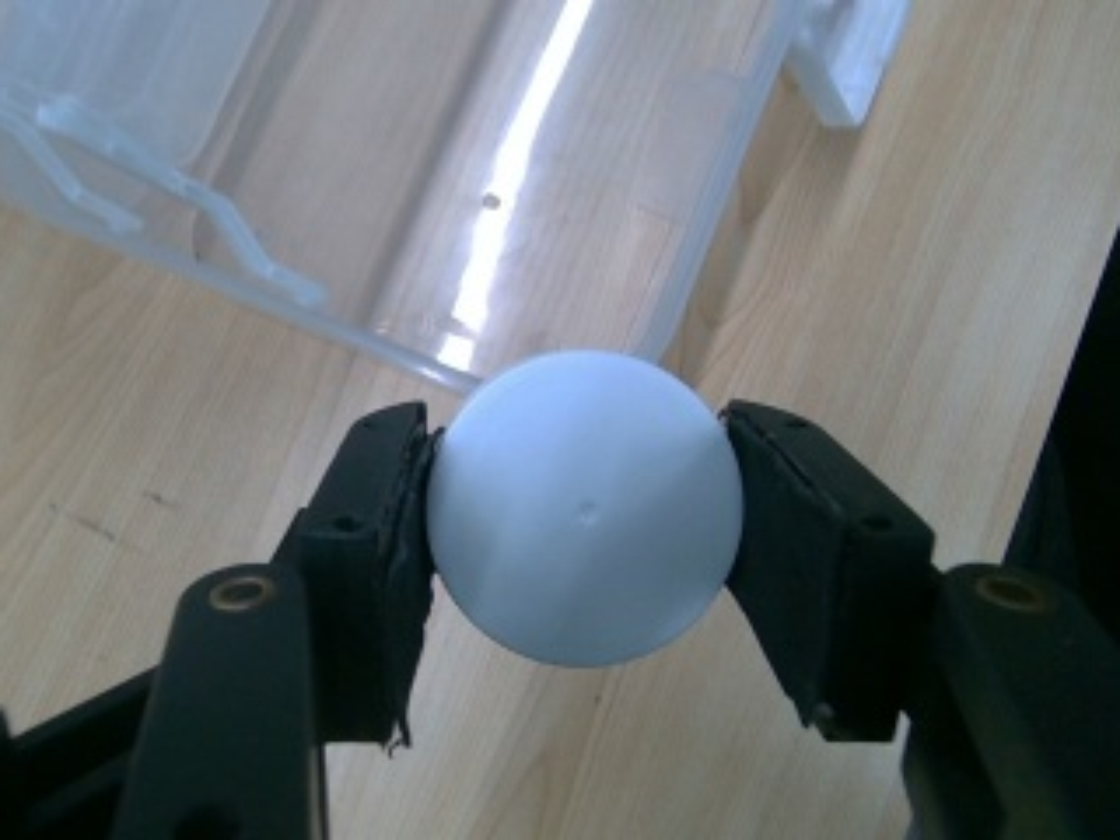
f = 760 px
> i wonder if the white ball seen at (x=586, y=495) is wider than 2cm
yes
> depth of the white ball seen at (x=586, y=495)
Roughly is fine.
~9cm
